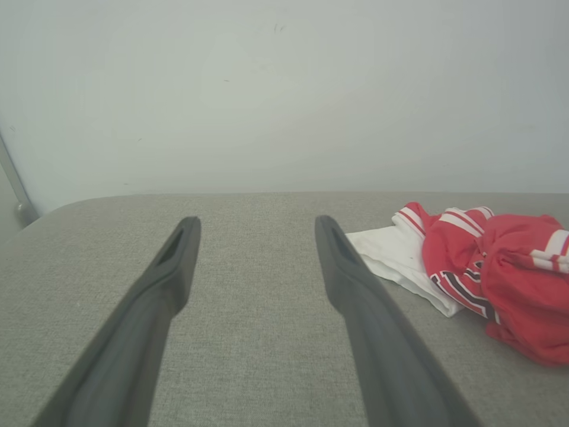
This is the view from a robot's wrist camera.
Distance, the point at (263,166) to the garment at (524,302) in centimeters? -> Roughly 54 centimeters
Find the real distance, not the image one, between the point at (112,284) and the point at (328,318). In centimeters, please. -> Roughly 21 centimeters
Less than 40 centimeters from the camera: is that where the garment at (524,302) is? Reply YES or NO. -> YES
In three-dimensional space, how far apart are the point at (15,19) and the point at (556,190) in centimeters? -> Roughly 124 centimeters
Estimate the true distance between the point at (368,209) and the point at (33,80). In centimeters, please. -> Roughly 72 centimeters
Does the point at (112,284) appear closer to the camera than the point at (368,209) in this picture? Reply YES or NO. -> YES
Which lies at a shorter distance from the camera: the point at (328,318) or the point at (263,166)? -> The point at (328,318)
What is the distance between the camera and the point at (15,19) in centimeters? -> Roughly 50 centimeters
